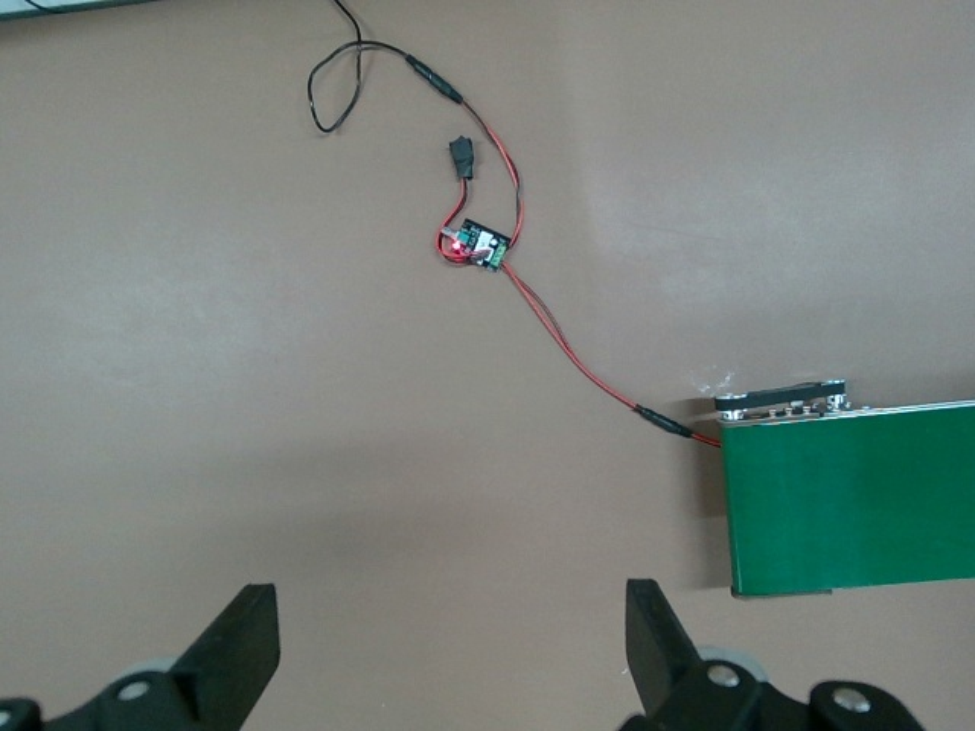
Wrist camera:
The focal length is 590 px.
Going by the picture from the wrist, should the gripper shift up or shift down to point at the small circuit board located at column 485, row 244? Up.
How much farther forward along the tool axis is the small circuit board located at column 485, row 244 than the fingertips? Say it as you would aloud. Forty-one centimetres.
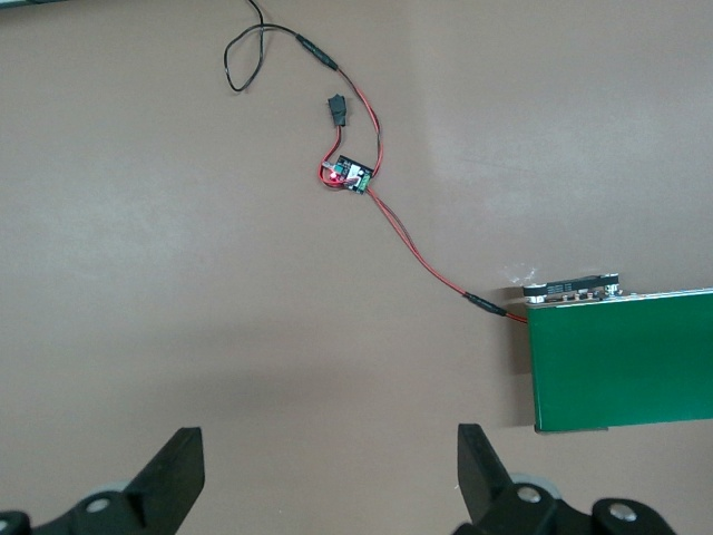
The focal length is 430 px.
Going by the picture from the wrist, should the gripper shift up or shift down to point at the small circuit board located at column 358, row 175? Up.
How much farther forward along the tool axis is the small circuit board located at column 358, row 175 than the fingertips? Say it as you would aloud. Forty-one centimetres.
